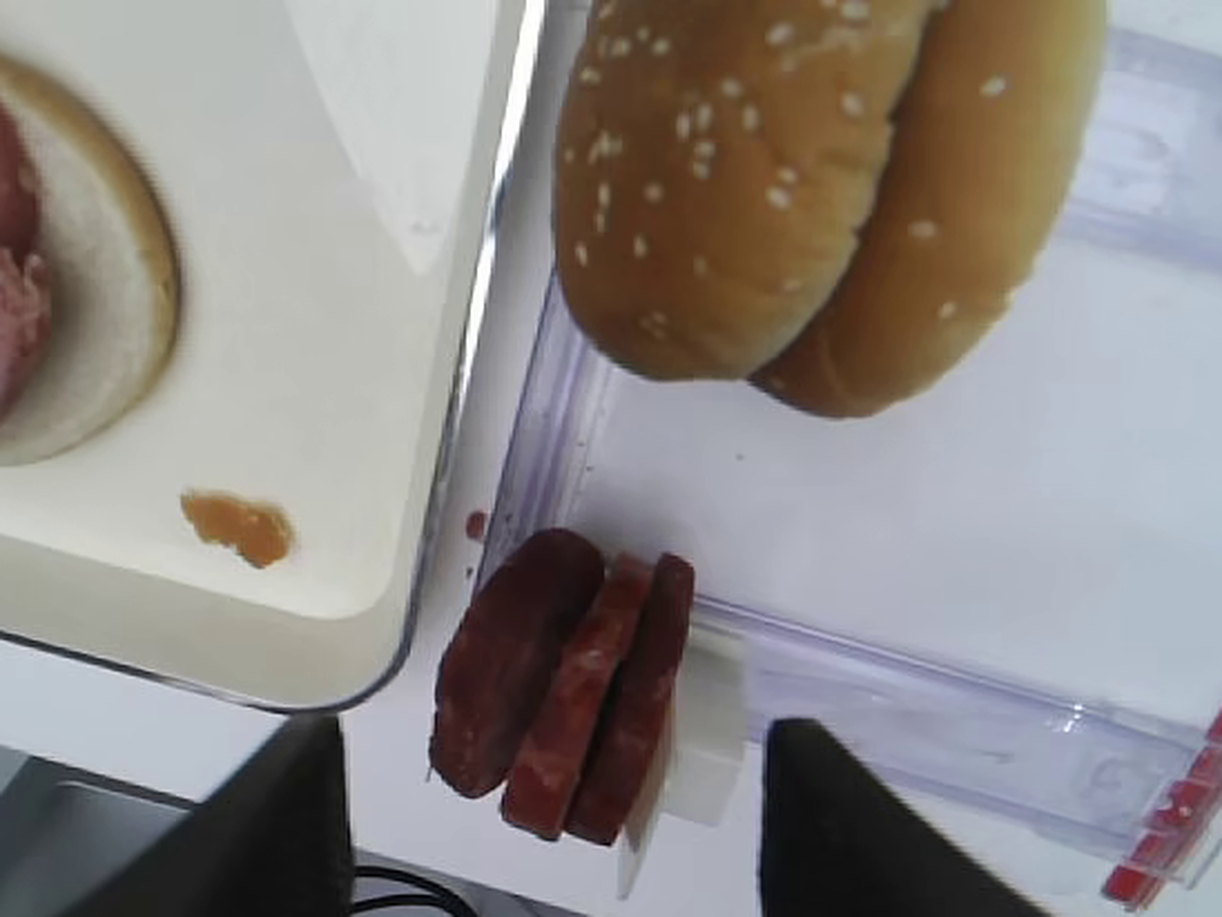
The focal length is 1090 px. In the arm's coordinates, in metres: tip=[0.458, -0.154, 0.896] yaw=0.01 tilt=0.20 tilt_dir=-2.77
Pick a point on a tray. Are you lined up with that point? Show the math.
Tray: at (335, 244)
Going straight down, the gripper lands at: (663, 407)
Gap right in the image ~ -0.068 m
Gap up in the image ~ 0.032 m
Image right, in the arm's axes = (cos(yaw), sin(yaw)) = (cos(0.01), sin(0.01)) = (1.000, 0.010)
Image up, in the arm's axes = (-sin(yaw), cos(yaw)) = (-0.010, 1.000)
Move = gap right * image right + gap up * image up = -0.068 * (1.000, 0.010) + 0.032 * (-0.010, 1.000) = (-0.068, 0.031) m
Target = tip + move = (0.458, -0.154) + (-0.068, 0.031) = (0.390, -0.123) m
Distance to move = sqrt((-0.068)**2 + 0.031**2) = 0.075 m
Lined up (within 0.02 m)? 0.075 >= 0.02, so no
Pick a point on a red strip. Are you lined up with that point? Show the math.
Red strip: at (1198, 797)
Going straight down, the gripper lands at: (663, 407)
Gap right in the image ~ 0.128 m
Gap up in the image ~ -0.088 m
Image right, in the arm's axes = (cos(yaw), sin(yaw)) = (cos(0.01), sin(0.01)) = (1.000, 0.010)
Image up, in the arm's axes = (-sin(yaw), cos(yaw)) = (-0.010, 1.000)
Move = gap right * image right + gap up * image up = 0.128 * (1.000, 0.010) + (-0.088) * (-0.010, 1.000) = (0.129, -0.087) m
Target = tip + move = (0.458, -0.154) + (0.129, -0.087) = (0.587, -0.241) m
Distance to move = sqrt(0.129**2 + (-0.087)**2) = 0.156 m
Lined up (within 0.02 m)? 0.156 >= 0.02, so no
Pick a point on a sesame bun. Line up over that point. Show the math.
Sesame bun: at (725, 123)
Going straight down, the gripper lands at: (663, 407)
Gap right in the image ~ 0.012 m
Gap up in the image ~ 0.067 m
Image right, in the arm's axes = (cos(yaw), sin(yaw)) = (cos(0.01), sin(0.01)) = (1.000, 0.010)
Image up, in the arm's axes = (-sin(yaw), cos(yaw)) = (-0.010, 1.000)
Move = gap right * image right + gap up * image up = 0.012 * (1.000, 0.010) + 0.067 * (-0.010, 1.000) = (0.011, 0.067) m
Target = tip + move = (0.458, -0.154) + (0.011, 0.067) = (0.469, -0.087) m
Distance to move = sqrt(0.011**2 + 0.067**2) = 0.068 m
Lined up to begin with (within 0.02 m)? 0.068 >= 0.02, so no
